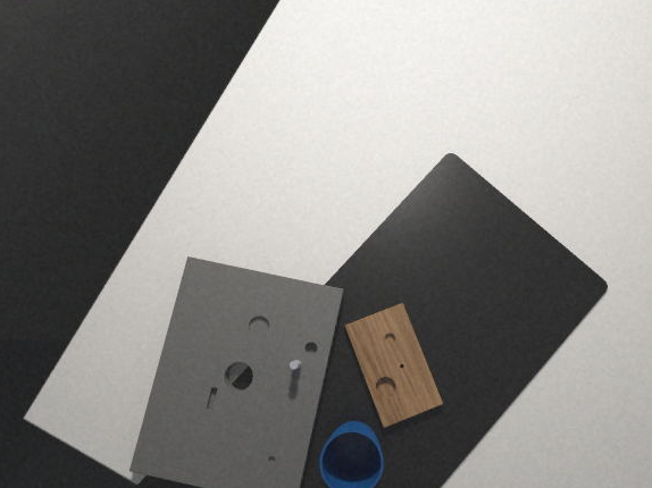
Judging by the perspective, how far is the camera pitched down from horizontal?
About 77°
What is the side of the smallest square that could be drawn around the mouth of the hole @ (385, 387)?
About 2.0cm
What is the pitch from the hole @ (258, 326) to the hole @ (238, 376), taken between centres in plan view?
About 5.3cm
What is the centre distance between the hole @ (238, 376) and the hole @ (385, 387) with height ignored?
About 14.6cm
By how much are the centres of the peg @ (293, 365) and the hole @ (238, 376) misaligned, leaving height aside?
About 5.9cm
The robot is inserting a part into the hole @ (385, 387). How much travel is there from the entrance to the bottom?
About 0.7cm
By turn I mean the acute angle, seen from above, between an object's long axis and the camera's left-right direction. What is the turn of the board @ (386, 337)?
About 70°
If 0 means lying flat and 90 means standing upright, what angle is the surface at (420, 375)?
About 0°
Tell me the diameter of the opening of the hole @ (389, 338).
About 1.1cm
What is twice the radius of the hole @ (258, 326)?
About 2.1cm
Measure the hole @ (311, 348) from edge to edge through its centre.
About 1.2cm
